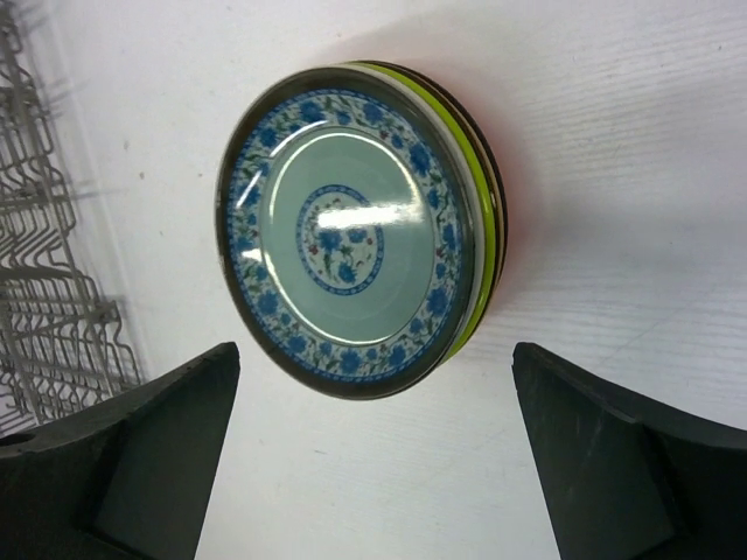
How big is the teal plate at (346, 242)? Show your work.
True span ≈ 14.8 cm
Edge pixels: (320, 69), (369, 397)
Apparent span = √((369 − 320)² + (397 − 69)²) = 332 px
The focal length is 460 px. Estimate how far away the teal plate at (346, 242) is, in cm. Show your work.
Depth = focal length × true span / apparent span = 460 × 14.8 / 332 = 20.5 cm
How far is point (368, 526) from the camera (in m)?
0.326
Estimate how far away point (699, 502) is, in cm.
6.4
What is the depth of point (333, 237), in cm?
22.4
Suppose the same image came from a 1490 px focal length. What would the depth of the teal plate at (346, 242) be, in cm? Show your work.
Depth = focal length × true span / apparent span = 1490 × 14.8 / 332 = 66.4 cm
